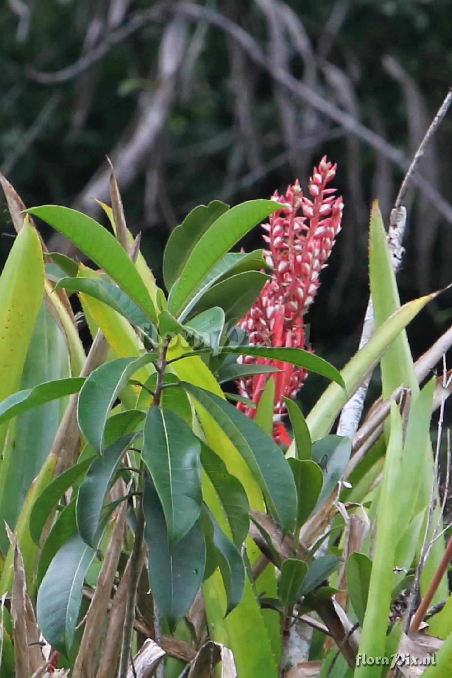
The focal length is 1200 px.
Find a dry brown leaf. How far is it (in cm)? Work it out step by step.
Pixel: (117, 209)
Endpoints: (107, 156), (125, 251)
Span in the image = sqrt((125 - 107)^2 + (251 - 156)^2) = 97 px
Actual span: about 10.5 cm
Distance = focal length * actual span / span in the image = 1200 * 10.5 / 97 = 129.9 cm
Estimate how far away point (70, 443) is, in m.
1.26
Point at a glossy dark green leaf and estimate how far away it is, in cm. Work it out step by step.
Pixel: (254, 455)
Endpoints: (185, 381), (295, 514)
Span in the image = sqrt((295 - 185)^2 + (514 - 381)^2) = 173 px
Actual span: about 15.3 cm
Distance = focal length * actual span / span in the image = 1200 * 15.3 / 173 = 106.1 cm
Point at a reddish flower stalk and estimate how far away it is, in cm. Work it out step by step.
Pixel: (290, 284)
Endpoints: (276, 441), (325, 156)
Span in the image = sqrt((325 - 276)^2 + (441 - 156)^2) = 289 px
Actual span: about 33.0 cm
Distance = focal length * actual span / span in the image = 1200 * 33.0 / 289 = 137.0 cm
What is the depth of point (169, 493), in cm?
100.2
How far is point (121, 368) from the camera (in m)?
1.03
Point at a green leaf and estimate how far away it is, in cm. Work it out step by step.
Pixel: (387, 306)
Endpoints: (372, 203), (399, 385)
Span in the image = sqrt((399 - 372)^2 + (385 - 203)^2) = 184 px
Actual span: about 21.6 cm
Distance = focal length * actual span / span in the image = 1200 * 21.6 / 184 = 140.9 cm
